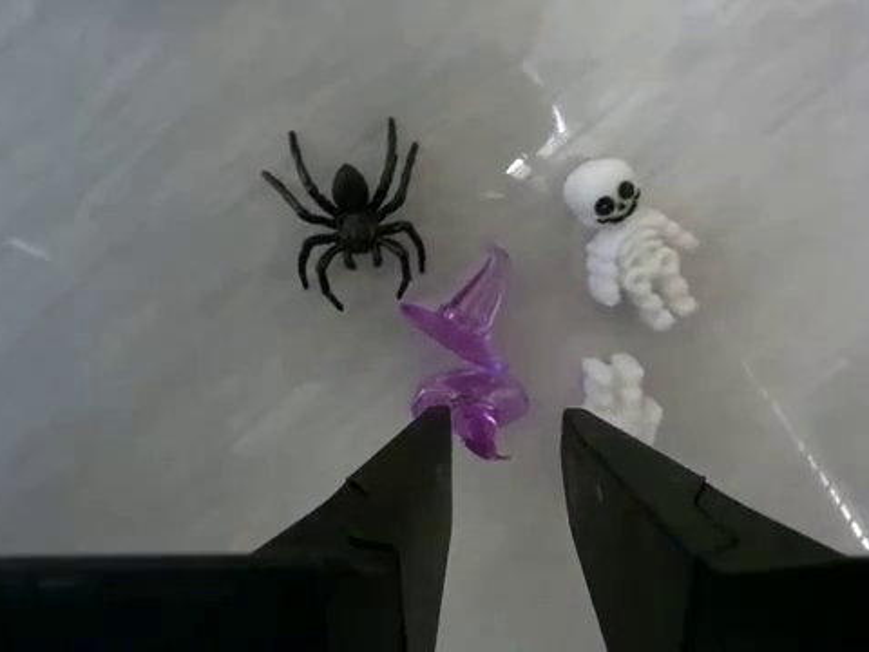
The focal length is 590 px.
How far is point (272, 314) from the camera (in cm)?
11.2
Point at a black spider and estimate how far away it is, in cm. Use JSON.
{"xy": [346, 207], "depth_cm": 10.4}
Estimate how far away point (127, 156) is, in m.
0.10
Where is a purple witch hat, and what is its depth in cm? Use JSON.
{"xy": [473, 355], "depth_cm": 11.4}
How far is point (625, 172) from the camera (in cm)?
10.2
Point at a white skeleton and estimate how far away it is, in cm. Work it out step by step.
Position in the image: (636, 243)
Edges: (565, 180), (687, 315)
Apparent size = sqrt((687 - 565)^2 + (315 - 180)^2) = 182 px
Physical size ≈ 3.6 cm
Distance from the camera = focal length * physical size / apparent size = 590 * 3.6 / 182 = 11.7 cm
